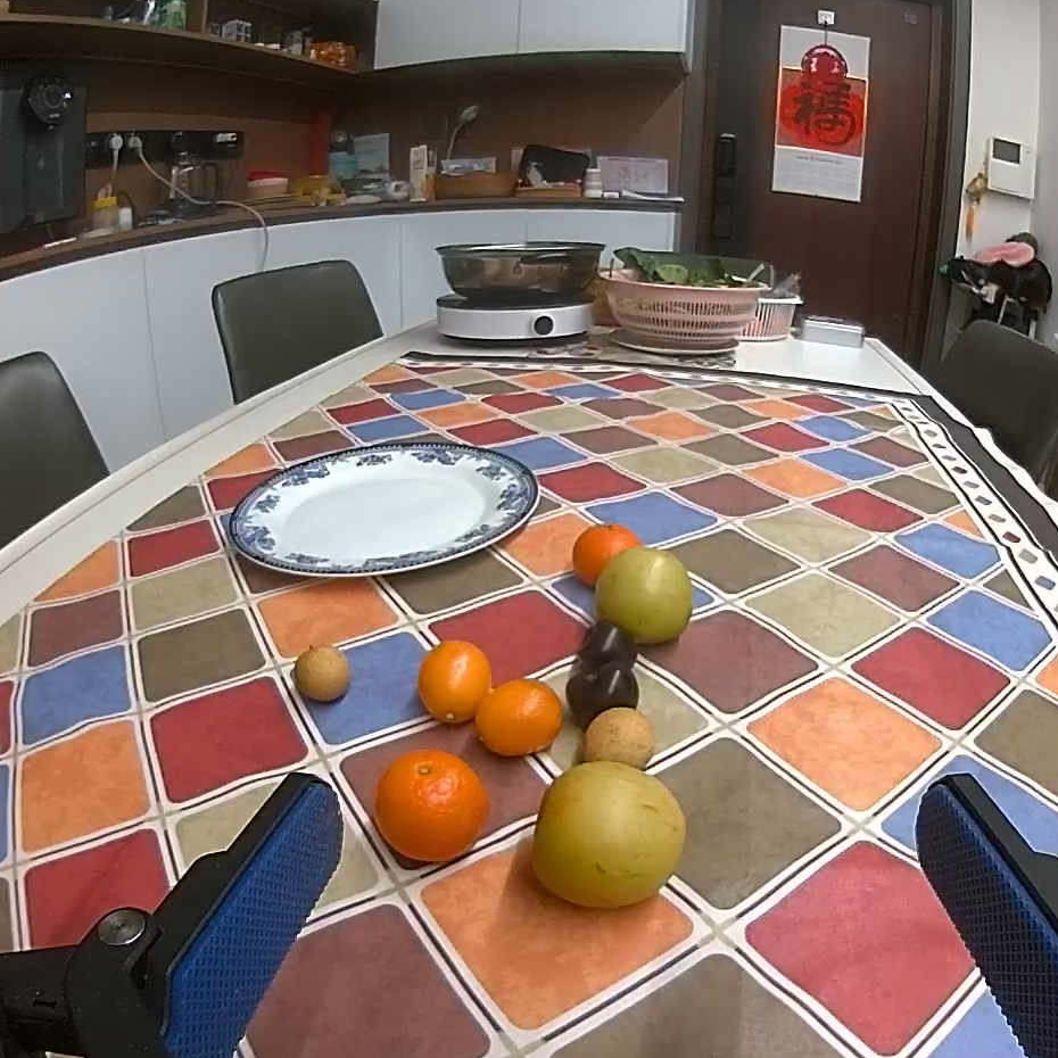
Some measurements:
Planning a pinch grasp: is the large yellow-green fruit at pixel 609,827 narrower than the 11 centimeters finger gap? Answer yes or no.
Yes.
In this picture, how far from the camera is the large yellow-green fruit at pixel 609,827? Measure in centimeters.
19.7
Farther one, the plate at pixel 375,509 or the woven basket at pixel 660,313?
woven basket
